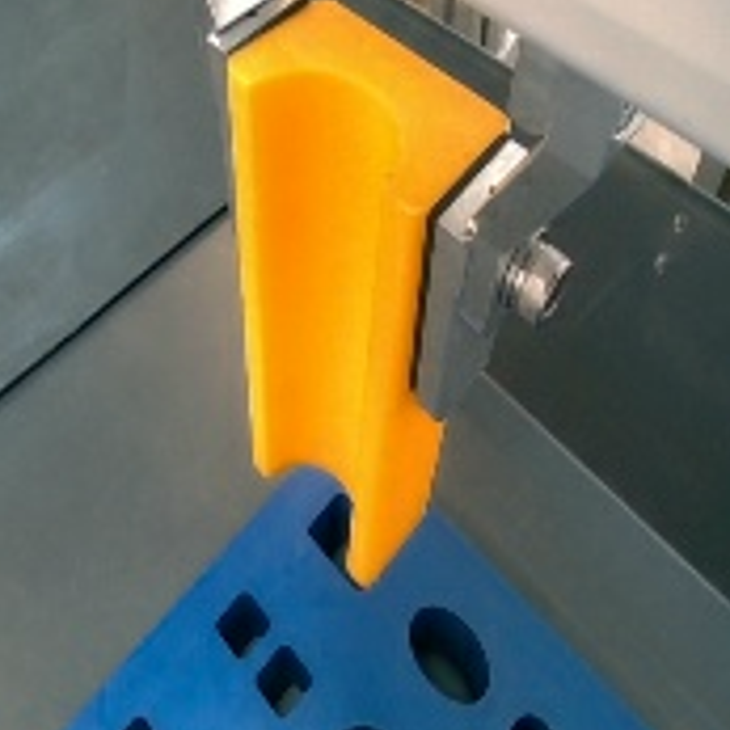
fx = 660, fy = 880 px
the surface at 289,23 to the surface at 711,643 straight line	37.5 cm
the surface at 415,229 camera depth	11.1 cm
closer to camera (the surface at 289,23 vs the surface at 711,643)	the surface at 289,23
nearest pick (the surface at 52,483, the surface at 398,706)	the surface at 398,706
